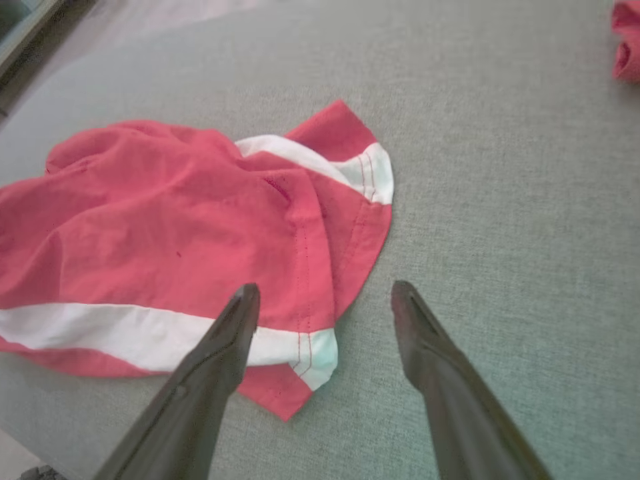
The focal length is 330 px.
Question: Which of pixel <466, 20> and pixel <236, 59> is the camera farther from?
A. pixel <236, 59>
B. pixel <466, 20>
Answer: A. pixel <236, 59>

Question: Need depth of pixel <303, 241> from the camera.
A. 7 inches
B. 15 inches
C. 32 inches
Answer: A. 7 inches

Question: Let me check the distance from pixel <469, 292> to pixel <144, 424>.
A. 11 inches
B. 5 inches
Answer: B. 5 inches

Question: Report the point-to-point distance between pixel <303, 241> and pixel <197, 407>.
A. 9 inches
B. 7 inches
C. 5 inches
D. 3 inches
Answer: C. 5 inches

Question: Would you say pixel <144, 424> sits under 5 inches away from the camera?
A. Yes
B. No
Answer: A. Yes

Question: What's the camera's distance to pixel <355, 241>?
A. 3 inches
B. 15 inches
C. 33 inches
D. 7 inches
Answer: D. 7 inches

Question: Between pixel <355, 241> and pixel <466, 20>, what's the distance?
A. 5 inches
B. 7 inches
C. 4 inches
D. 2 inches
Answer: B. 7 inches

